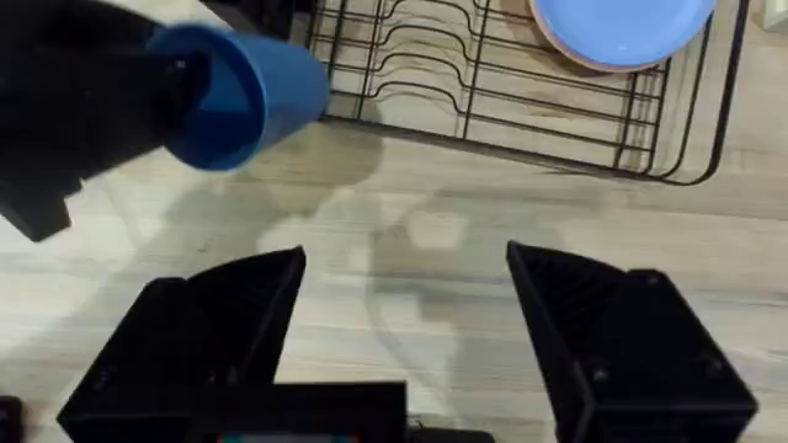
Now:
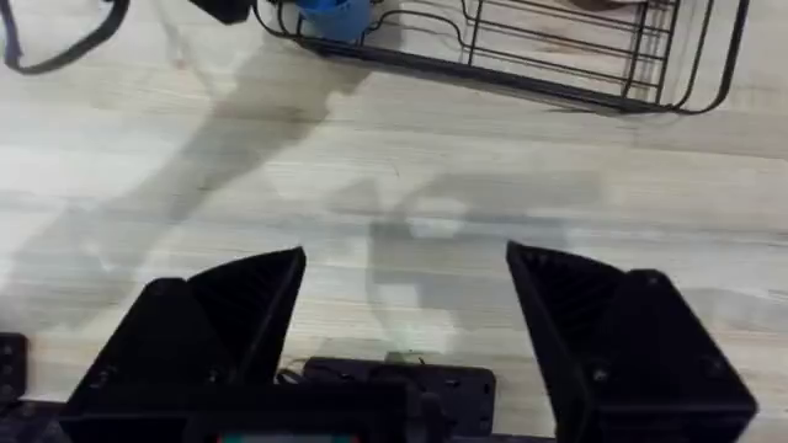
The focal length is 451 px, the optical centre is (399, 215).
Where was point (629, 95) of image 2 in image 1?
[622, 160]
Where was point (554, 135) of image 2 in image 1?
[550, 197]
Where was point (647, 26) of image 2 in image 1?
[637, 92]
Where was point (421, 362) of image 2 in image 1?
[419, 425]
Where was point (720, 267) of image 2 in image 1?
[718, 327]
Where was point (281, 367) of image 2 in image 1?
hidden
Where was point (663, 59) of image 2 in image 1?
[654, 124]
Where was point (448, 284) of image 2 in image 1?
[447, 346]
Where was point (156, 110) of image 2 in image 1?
[158, 173]
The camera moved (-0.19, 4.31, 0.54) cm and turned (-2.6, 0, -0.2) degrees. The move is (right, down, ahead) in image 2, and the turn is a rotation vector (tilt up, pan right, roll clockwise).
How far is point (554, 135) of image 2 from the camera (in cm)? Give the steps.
In image 1: (550, 197)
Lens distortion: small
Corrected for the turn = (550, 197) rotated by (2.6, 0, 0.2) degrees = (551, 177)
Shift in y = 177 - 135 = 42 px
Pixels from centre = 177 - 215 = -38 px
Depth = (focal length * move down - pixels from centre * move ahead) / shift = (451 * 4.31 - (-38) * 0.54) / 42 = (1943.81 - (-20.52)) / 42 = 1964.33 / 42 = 46.8 cm
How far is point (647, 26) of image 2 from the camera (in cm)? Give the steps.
In image 1: (637, 92)
Lens distortion: small
Corrected for the turn = (637, 92) rotated by (2.6, 0, 0.2) degrees = (641, 71)
Shift in y = 71 - 26 = 45 px
Pixels from centre = 71 - 215 = -144 px
Depth = (focal length * move down - pixels from centre * move ahead) / shift = (451 * 4.31 - (-144) * 0.54) / 45 = (1943.81 - (-77.76)) / 45 = 2021.57 / 45 = 44.9 cm
